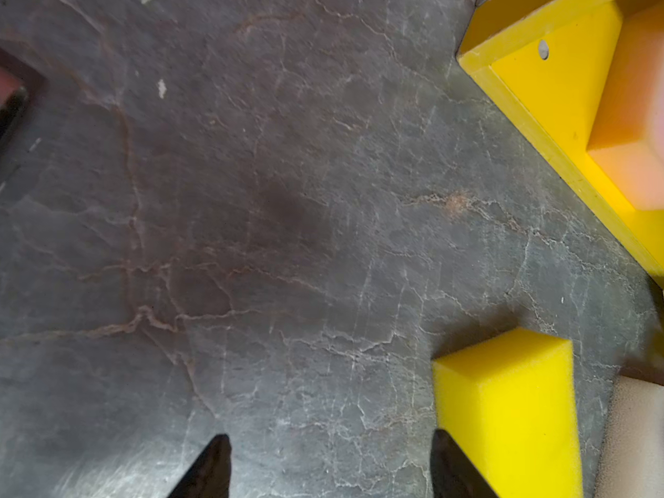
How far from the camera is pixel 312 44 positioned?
0.484 feet

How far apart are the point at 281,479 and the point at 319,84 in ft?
0.50

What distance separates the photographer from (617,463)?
0.25m

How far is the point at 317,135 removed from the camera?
149mm

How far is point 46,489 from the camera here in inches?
4.27

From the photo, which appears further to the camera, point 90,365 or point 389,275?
point 389,275

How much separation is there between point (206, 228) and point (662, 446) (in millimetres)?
323

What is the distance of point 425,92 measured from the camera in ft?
0.58

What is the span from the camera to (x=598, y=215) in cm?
24.6

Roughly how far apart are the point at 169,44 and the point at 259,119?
1.47 inches

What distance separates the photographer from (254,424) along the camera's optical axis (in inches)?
5.43

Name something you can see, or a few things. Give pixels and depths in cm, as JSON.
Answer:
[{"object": "small yellow foam block", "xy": [512, 428], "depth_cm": 16.2}]

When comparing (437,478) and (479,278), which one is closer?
(437,478)

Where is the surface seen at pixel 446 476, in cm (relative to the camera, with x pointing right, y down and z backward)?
(2.6, 4.9, -8.1)

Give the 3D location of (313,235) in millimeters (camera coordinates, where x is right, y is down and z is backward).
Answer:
(-8, -5, -149)

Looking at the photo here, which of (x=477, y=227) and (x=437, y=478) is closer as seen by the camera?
(x=437, y=478)

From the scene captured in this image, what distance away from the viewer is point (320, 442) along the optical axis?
151 mm

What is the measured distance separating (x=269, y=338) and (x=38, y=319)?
0.241ft
